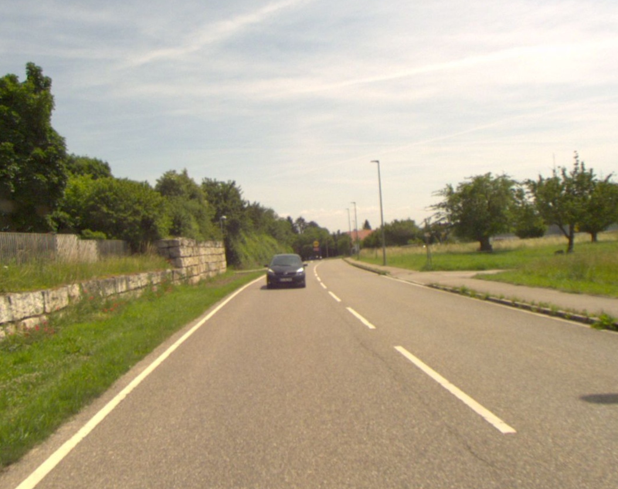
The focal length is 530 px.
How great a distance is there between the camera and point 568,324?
10.5 metres

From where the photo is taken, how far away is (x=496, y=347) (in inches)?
338

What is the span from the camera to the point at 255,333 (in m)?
10.9

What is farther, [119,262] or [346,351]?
[119,262]

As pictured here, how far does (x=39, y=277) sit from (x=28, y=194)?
29.0ft

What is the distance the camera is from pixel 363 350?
28.5 feet

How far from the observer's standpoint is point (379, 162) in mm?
42621

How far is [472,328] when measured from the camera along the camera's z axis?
10.5m

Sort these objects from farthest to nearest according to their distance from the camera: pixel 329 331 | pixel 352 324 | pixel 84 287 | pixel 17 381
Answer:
pixel 84 287 > pixel 352 324 > pixel 329 331 > pixel 17 381

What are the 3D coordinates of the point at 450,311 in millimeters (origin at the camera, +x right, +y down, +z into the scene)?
(3353, 1630, 13253)

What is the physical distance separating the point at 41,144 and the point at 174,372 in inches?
662

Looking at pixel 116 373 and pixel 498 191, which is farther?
pixel 498 191

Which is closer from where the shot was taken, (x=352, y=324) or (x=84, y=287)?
(x=352, y=324)

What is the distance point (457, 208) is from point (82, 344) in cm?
5227

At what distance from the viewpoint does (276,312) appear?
47.9 ft

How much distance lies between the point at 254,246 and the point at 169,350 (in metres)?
54.8

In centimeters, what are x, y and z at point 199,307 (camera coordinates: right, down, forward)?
(-339, 190, 1582)

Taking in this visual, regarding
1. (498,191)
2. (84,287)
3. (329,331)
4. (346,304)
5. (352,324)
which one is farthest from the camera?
(498,191)

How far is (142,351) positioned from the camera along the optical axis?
8.98m

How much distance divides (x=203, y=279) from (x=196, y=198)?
273 inches

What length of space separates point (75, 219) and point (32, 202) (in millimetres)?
7685

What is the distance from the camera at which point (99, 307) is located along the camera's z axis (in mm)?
13685

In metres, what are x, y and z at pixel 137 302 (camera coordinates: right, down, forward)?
(-5.82, 1.93, 17.39)
